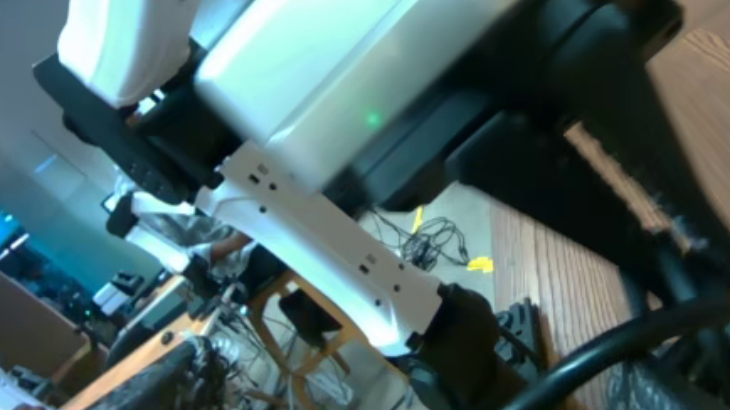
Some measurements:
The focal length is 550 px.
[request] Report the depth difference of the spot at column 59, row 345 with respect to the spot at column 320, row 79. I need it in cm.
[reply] 345
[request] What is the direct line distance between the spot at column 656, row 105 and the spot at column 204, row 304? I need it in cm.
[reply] 198
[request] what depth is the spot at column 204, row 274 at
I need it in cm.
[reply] 195
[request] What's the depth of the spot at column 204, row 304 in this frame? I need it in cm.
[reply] 196
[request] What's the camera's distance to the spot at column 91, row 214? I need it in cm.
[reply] 429
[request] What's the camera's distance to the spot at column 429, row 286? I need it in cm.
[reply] 44
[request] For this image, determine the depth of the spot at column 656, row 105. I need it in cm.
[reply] 11
